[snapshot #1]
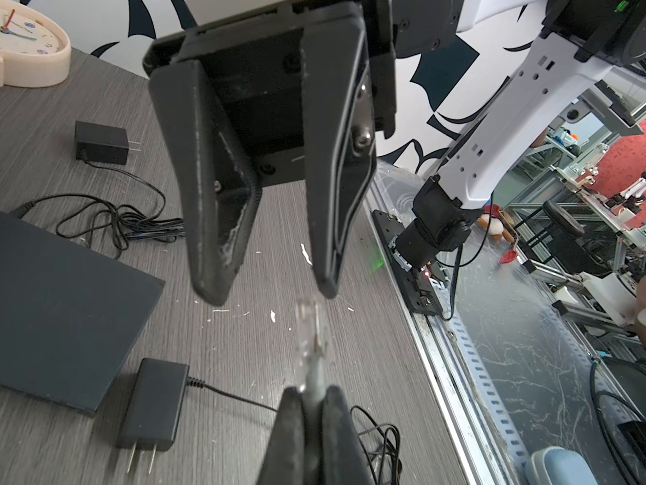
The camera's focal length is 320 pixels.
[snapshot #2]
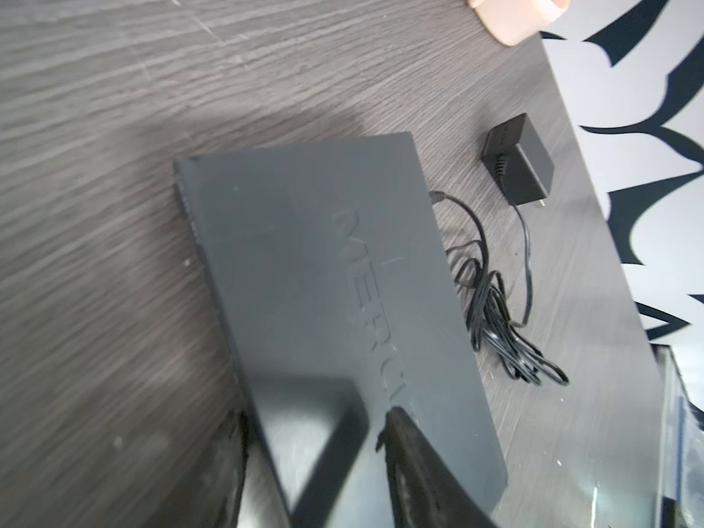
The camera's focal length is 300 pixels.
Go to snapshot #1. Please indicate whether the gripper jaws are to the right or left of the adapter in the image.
right
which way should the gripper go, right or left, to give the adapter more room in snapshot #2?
left
